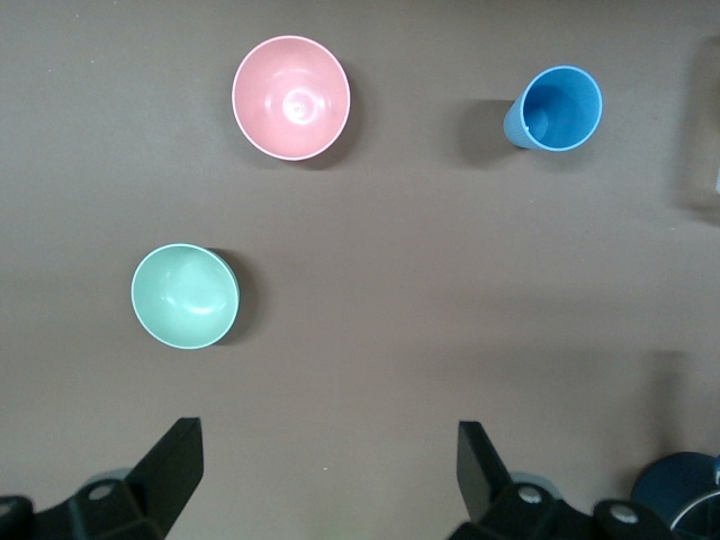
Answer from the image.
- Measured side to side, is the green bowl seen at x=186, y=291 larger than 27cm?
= nope
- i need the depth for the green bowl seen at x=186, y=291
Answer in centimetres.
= 58.6
